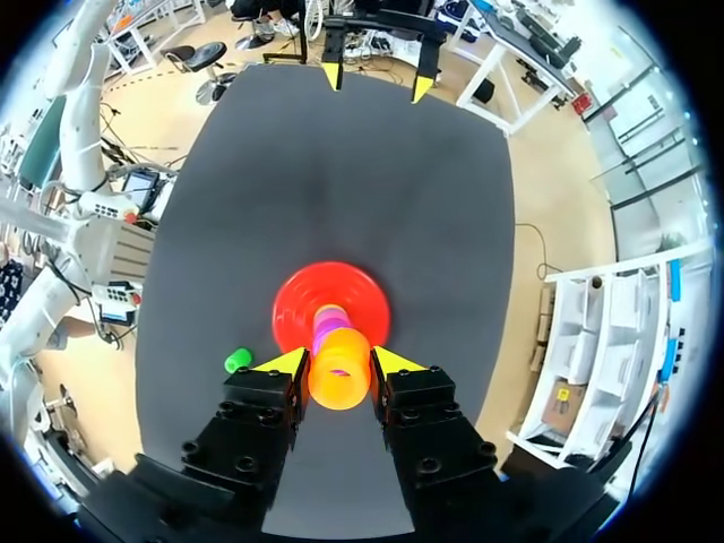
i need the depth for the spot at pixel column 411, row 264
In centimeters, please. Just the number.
37.0
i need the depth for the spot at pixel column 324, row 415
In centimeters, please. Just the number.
32.9
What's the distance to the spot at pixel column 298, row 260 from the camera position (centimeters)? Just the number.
35.8
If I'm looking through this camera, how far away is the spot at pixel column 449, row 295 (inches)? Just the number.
14.5
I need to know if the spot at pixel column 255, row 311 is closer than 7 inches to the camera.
nope
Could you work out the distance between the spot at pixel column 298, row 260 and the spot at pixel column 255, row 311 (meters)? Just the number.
0.104
